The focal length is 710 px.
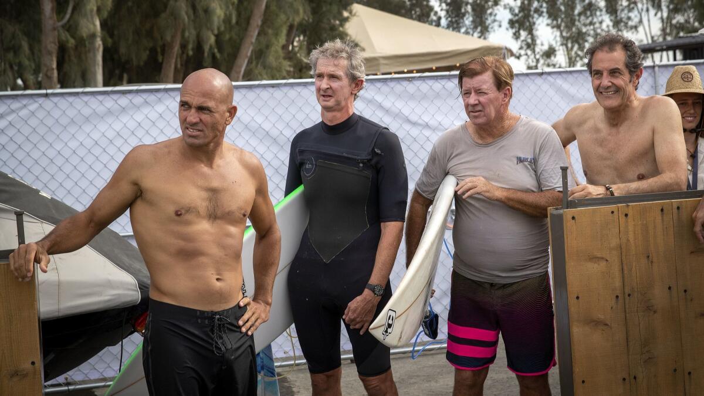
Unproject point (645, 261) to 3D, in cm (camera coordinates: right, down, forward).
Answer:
(130, 28, 314)

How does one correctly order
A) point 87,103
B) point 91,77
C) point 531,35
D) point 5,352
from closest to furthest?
point 5,352
point 87,103
point 91,77
point 531,35

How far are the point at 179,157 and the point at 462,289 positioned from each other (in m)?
1.57

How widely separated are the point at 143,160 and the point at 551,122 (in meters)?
4.28

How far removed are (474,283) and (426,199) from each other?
1.71 ft

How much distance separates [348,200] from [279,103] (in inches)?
95.7

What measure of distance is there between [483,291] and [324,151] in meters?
1.06

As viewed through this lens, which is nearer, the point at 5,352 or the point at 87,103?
the point at 5,352

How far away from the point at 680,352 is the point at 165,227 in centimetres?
231

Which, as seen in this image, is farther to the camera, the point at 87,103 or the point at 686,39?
the point at 686,39

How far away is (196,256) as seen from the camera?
2.85 m

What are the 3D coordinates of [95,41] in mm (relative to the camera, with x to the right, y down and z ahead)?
(-3896, -2374, 10789)

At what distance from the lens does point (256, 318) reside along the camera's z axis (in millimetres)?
3078

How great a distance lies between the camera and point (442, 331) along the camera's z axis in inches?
247

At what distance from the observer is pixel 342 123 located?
3.64m

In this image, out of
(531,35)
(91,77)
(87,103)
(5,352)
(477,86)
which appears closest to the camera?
(5,352)

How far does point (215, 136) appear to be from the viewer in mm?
2939

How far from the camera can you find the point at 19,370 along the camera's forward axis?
9.07 feet

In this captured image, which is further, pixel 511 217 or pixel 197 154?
pixel 511 217

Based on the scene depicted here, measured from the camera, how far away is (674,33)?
3198 centimetres

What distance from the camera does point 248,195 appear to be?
3064 mm

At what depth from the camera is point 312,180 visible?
361cm

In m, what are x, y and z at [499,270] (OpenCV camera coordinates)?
(0.72, 0.35, 3.48)
